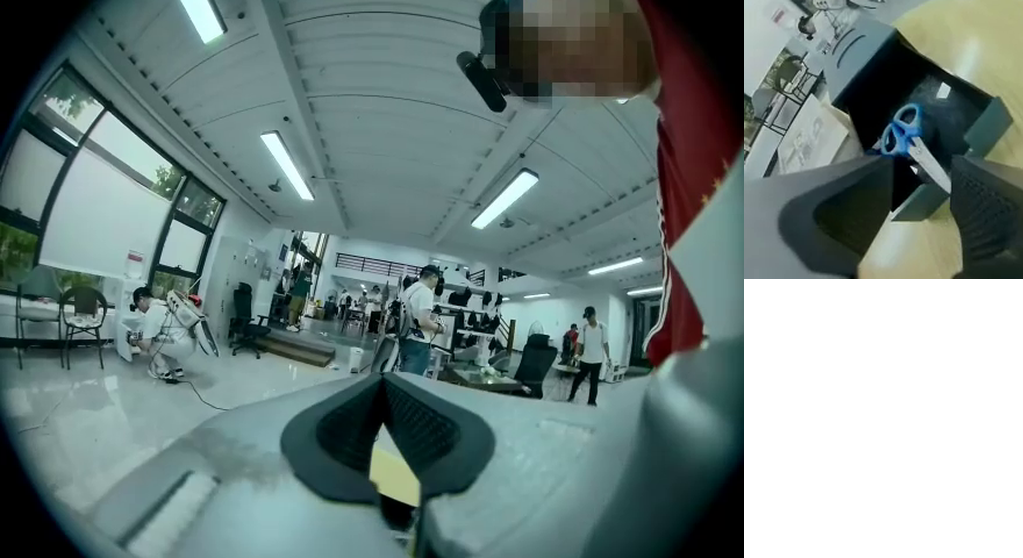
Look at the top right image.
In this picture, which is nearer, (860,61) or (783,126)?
(860,61)

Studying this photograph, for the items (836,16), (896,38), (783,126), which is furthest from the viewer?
(783,126)

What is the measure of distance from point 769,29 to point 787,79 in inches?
37.35

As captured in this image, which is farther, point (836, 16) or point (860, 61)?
point (836, 16)

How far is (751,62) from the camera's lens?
2.526 meters

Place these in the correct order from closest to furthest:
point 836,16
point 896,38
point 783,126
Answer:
point 896,38
point 836,16
point 783,126

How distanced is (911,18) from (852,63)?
20.3 cm

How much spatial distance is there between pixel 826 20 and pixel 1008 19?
1.977 metres

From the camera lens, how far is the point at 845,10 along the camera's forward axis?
1596 mm

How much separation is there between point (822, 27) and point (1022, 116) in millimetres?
2095

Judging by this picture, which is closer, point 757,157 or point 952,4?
point 952,4

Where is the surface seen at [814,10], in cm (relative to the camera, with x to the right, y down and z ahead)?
(-127.1, -203.2, 266.9)

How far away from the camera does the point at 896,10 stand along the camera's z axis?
2.088 meters

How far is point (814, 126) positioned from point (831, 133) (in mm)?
73

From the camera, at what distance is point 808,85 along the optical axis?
271.7cm

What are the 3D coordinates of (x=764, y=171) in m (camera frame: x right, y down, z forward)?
(-1.786, 0.581, 2.910)

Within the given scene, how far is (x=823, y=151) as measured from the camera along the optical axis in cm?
31.5

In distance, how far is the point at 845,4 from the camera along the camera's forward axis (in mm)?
1551

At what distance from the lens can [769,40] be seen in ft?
8.350

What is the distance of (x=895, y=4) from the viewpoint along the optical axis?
2185 millimetres

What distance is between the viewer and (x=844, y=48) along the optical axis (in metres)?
0.356

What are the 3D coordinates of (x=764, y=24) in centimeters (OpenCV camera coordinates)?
(-193.5, -156.0, 240.4)

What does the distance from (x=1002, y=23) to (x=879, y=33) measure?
0.628ft
